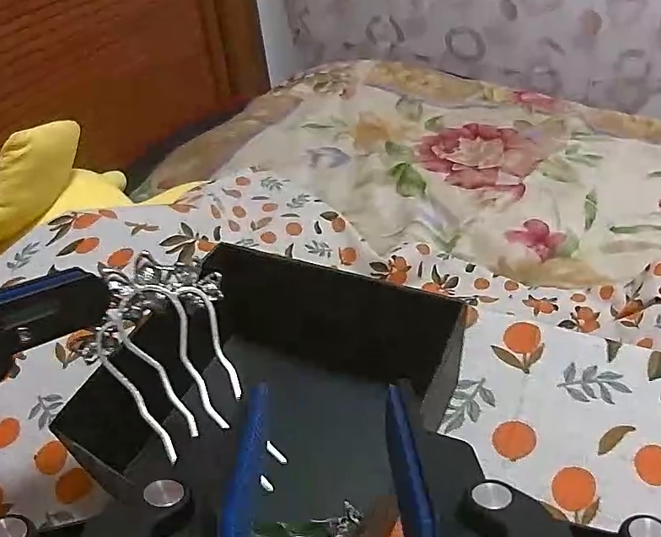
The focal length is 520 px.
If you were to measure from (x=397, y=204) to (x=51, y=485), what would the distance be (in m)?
0.74

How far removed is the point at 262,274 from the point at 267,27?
2125mm

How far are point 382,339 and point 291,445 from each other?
0.07m

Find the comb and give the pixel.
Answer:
[147,287]

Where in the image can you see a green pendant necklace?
[297, 534]

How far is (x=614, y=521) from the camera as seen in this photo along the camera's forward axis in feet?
0.58

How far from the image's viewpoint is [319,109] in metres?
1.14

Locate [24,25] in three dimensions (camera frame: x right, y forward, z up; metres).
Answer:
(-0.536, 0.726, 0.427)

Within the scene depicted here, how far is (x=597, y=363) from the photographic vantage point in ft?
0.79

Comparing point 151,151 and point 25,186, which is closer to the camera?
point 25,186

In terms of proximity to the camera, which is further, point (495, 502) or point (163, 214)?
point (163, 214)

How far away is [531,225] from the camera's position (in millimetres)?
794

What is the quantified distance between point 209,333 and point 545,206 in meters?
0.73

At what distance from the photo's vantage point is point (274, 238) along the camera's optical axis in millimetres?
639

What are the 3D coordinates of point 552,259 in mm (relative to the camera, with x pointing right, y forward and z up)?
(329, 721, 14)

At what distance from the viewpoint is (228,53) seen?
124.9 centimetres

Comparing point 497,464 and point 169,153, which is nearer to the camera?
point 497,464

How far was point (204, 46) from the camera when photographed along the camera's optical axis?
3.819 feet

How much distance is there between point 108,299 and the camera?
17.5 cm
